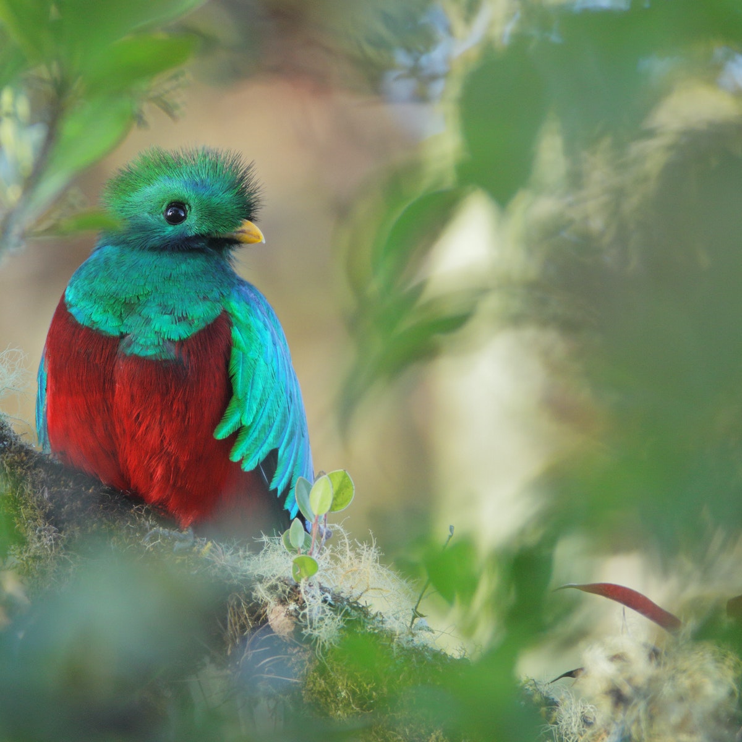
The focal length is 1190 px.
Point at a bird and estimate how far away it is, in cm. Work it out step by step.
Location: (175, 355)
Endpoints: (152, 149), (203, 530)
Size in pixels = √((203 − 152)² + (530 − 149)²) = 384 px
True size ≈ 20.0 cm
Distance = focal length × true size ÷ size in pixels = 1190 × 20.0 ÷ 384 = 62.0 cm
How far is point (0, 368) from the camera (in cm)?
52.8
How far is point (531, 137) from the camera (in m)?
0.325
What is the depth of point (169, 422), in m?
0.604
